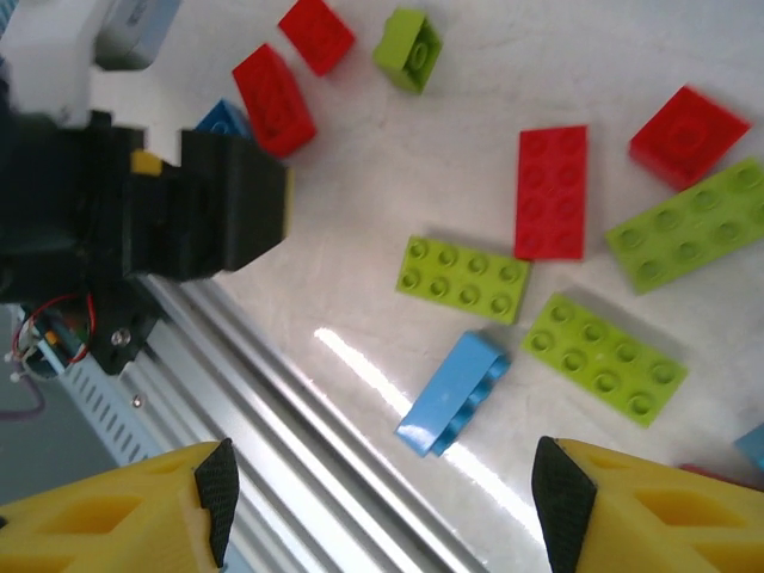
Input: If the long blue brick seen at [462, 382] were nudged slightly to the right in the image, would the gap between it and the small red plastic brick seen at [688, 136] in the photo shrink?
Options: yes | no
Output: yes
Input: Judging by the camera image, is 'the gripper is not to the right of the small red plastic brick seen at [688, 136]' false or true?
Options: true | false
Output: true
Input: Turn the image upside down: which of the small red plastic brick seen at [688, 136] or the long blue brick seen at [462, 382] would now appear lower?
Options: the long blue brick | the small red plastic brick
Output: the small red plastic brick
